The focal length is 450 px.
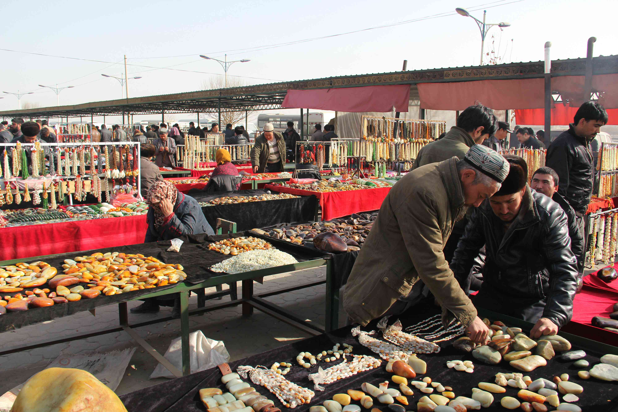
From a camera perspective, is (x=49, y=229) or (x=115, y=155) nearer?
(x=49, y=229)

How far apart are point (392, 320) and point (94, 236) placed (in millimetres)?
3468

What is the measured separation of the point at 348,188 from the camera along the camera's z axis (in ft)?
22.6

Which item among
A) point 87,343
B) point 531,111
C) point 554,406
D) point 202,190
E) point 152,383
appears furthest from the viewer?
point 531,111

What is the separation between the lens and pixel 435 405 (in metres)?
1.56

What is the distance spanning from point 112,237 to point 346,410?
3.85 metres

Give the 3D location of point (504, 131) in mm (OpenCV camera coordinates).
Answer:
(2913, -1111, 6699)

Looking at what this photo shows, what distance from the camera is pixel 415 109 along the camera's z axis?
13.8 meters

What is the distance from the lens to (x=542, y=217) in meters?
2.25

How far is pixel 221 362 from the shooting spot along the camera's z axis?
3041 millimetres

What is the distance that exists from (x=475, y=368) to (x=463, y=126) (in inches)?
71.5

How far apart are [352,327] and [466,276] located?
0.84 metres

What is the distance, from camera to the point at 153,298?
3.92m

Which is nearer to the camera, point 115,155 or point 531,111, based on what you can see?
point 115,155

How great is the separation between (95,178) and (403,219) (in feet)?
14.3

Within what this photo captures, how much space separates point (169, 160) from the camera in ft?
33.9

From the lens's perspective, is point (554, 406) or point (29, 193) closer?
point (554, 406)

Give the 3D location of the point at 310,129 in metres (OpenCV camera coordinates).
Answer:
(0.11, -4.62, 27.06)

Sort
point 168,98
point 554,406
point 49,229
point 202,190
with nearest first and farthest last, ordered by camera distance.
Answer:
point 554,406 → point 49,229 → point 202,190 → point 168,98

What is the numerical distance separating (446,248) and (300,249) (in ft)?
3.58

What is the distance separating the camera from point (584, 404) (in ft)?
5.17

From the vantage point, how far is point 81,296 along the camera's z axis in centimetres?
245

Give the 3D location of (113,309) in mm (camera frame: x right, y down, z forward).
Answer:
(-1911, 1011, 4402)
